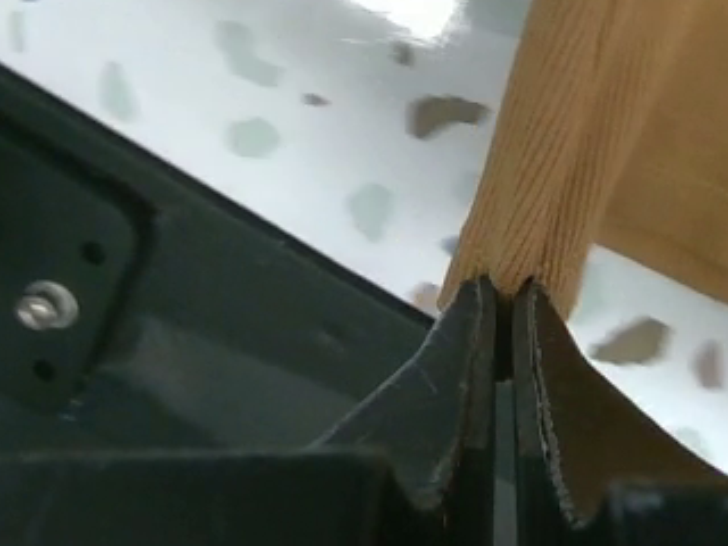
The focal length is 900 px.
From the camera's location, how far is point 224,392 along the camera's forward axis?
25.6cm

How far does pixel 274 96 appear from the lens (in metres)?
0.223

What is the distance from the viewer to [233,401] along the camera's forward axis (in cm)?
25.6

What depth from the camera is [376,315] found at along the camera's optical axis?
0.768 feet

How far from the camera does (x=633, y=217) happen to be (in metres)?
0.201

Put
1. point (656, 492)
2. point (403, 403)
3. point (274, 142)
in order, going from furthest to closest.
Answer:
point (274, 142), point (403, 403), point (656, 492)

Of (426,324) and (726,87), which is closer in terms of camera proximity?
(726,87)

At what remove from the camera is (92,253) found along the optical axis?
0.808 feet

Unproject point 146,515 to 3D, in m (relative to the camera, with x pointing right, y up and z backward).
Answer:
(-0.008, -0.009, -0.035)

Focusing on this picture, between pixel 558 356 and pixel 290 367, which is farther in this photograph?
pixel 290 367

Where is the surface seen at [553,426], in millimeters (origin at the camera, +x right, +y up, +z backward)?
(18, -15, -86)

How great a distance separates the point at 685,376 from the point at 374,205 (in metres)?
0.089

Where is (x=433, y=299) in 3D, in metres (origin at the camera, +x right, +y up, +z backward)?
(0.018, -0.007, -0.231)

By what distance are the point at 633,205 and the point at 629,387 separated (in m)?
0.051

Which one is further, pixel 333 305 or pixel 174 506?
pixel 333 305

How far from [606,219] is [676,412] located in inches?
2.23

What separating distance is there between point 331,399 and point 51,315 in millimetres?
77

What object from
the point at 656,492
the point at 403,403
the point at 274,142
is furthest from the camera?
the point at 274,142

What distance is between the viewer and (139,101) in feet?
0.769

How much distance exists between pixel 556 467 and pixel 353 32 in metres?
0.156

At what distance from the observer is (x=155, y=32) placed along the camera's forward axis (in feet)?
0.742

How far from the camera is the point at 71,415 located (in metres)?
0.273

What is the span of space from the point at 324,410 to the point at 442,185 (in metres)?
0.072
